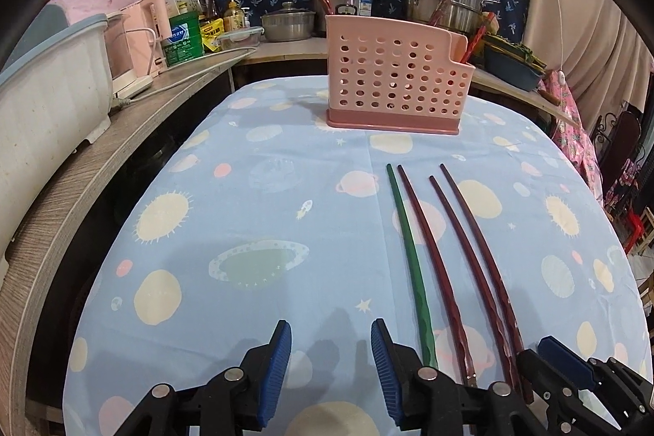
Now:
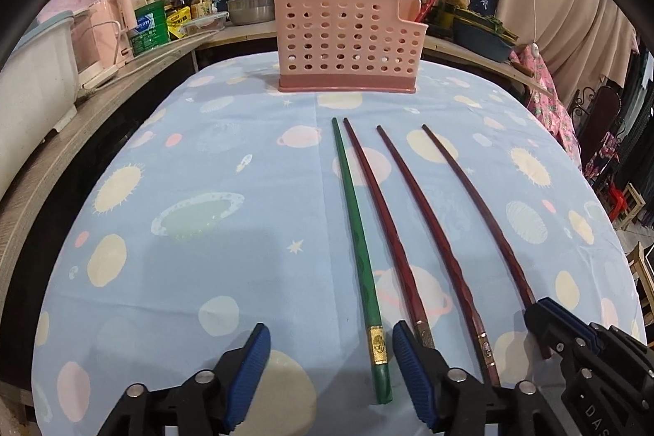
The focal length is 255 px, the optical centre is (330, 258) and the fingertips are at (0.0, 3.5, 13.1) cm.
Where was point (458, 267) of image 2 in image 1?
[502, 325]
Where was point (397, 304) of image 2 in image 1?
[450, 360]
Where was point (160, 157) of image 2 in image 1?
[210, 189]
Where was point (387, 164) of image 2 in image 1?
[442, 220]
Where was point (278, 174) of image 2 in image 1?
[341, 226]
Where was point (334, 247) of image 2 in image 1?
[399, 308]
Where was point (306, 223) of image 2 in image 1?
[372, 282]
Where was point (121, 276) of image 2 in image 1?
[176, 318]
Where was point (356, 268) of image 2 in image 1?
[418, 330]
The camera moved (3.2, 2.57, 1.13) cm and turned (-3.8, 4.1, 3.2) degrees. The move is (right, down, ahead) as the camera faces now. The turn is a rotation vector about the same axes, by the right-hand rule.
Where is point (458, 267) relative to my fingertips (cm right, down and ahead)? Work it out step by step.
In image 1: (502, 325)
Lens distortion: too large to triangulate
Depth by eye ~ 14.5 cm
Right of the camera ~ 8.0 cm
Down from the camera ~ 0.5 cm
From the fingertips = (right, down, depth) - fingertips = (8.0, 0.5, 14.5) - (0.0, 3.5, 13.1) = (8.0, -3.0, 1.4) cm
Would closing now pinch that exact spot? no
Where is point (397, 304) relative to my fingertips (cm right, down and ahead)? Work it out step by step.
In image 1: (450, 360)
Lens distortion: too large to triangulate
Depth by eye ~ 13.5 cm
Right of the camera ~ 3.7 cm
Down from the camera ~ 2.5 cm
From the fingertips = (right, down, depth) - fingertips = (3.7, 2.5, 13.5) - (0.0, 3.5, 13.1) = (3.7, -1.0, 0.4) cm
Would closing now pinch that exact spot? maybe
